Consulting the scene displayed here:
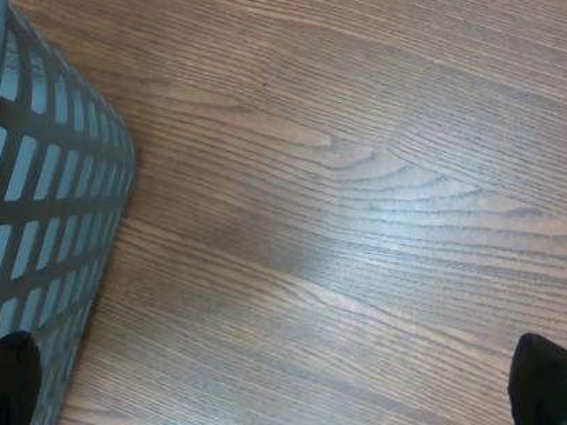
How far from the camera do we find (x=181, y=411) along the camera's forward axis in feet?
1.269

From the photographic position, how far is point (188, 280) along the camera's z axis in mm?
386

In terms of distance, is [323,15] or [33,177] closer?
[33,177]

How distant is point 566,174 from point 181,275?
1.113ft

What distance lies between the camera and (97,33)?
0.387 m

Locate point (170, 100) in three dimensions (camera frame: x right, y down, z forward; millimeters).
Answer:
(-99, -98, 386)

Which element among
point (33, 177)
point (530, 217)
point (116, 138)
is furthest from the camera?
point (530, 217)

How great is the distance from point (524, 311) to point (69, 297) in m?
0.357

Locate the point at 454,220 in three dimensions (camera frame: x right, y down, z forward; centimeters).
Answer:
(14.5, 0.6, 38.4)

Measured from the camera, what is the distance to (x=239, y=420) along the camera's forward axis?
0.386 metres

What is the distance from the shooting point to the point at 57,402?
35.6 cm

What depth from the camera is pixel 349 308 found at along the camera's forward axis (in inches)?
15.16

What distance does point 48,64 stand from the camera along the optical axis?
0.630 ft

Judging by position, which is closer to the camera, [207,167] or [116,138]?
[116,138]

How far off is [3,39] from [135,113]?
26.4cm

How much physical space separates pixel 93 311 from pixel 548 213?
400mm

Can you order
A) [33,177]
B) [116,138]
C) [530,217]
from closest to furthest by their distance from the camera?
[33,177] → [116,138] → [530,217]

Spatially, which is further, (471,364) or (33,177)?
(471,364)

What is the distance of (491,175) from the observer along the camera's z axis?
15.12 inches

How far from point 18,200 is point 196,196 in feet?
0.676

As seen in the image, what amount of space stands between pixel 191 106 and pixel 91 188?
0.146 m

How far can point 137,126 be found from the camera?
386 millimetres

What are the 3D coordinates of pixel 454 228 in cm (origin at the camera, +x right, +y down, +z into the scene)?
(14.5, 1.3, 38.4)
